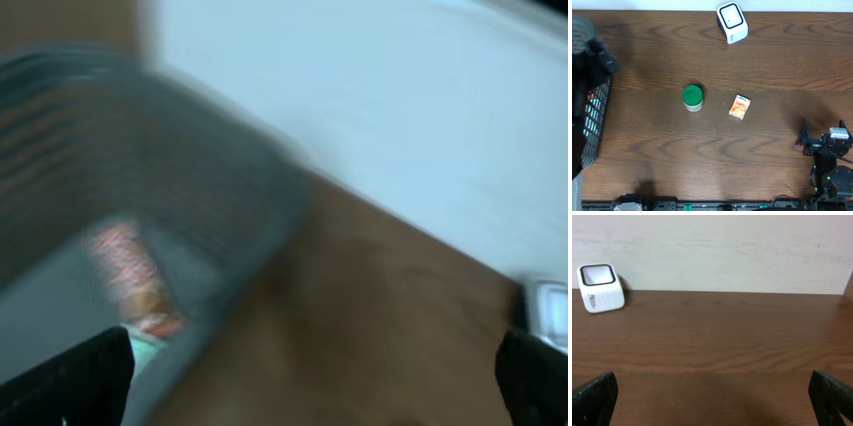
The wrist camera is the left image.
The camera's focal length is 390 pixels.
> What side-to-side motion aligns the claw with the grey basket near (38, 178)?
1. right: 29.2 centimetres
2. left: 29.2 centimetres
2
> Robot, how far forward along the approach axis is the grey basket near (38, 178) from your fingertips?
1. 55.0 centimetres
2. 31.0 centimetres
2
